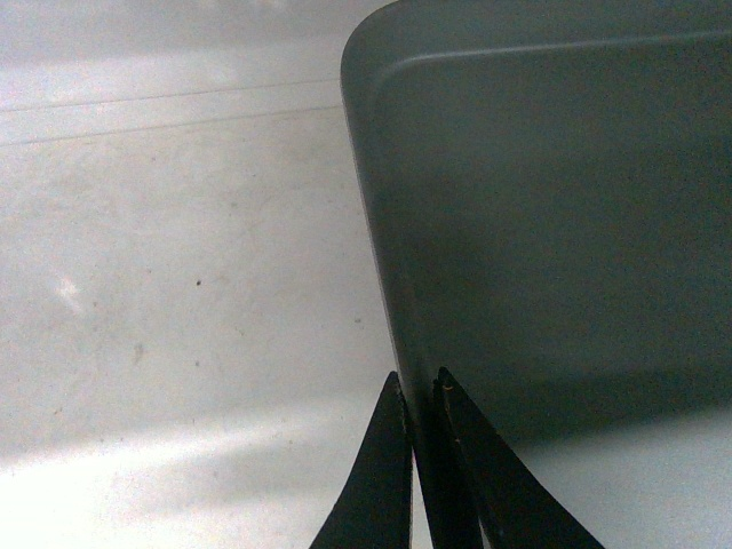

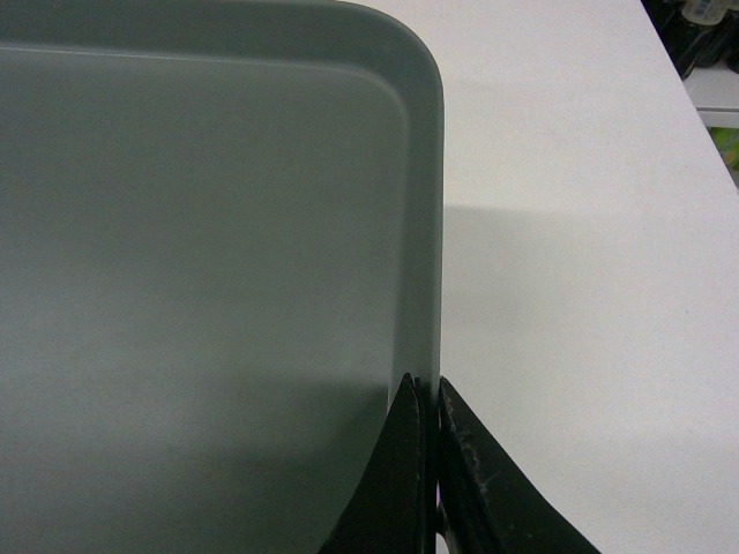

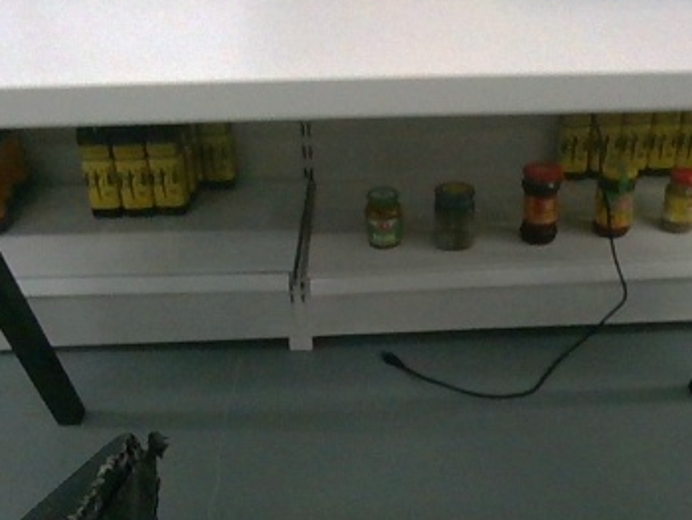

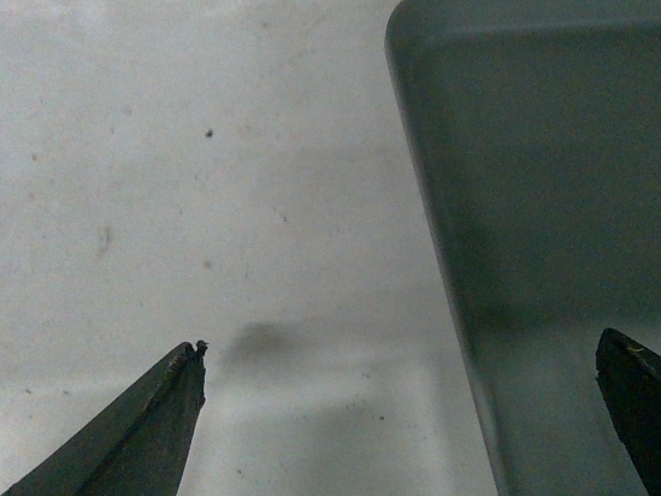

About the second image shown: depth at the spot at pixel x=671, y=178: 10.4 inches
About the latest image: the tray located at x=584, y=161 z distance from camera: 5.6 inches
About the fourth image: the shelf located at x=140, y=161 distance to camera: 5.7 inches
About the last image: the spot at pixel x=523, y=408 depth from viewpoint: 4.1 inches
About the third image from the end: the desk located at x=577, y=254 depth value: 9.3 inches
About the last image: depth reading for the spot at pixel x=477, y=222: 5.1 inches
